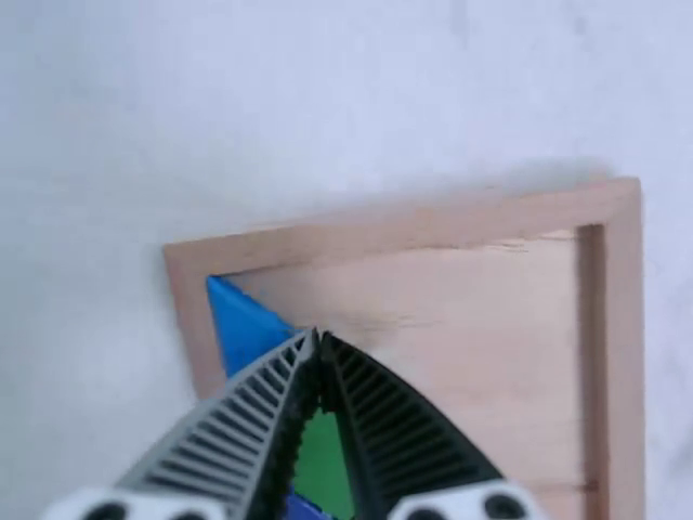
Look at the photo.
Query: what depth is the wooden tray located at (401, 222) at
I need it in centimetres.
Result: Around 12.6 centimetres.
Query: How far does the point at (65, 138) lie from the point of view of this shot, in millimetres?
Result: Looks like 125 millimetres.
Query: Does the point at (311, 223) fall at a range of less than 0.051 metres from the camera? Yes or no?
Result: no
